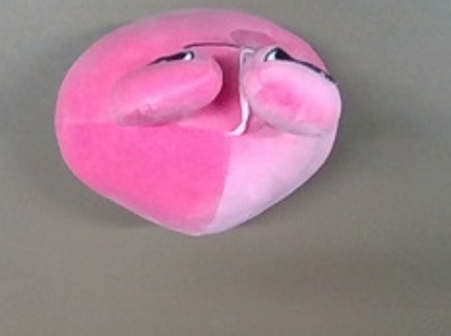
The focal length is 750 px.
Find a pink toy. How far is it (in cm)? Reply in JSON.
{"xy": [196, 114], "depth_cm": 41.1}
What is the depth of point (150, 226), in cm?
59.0
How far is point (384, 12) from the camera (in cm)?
55.1
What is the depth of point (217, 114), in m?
0.412
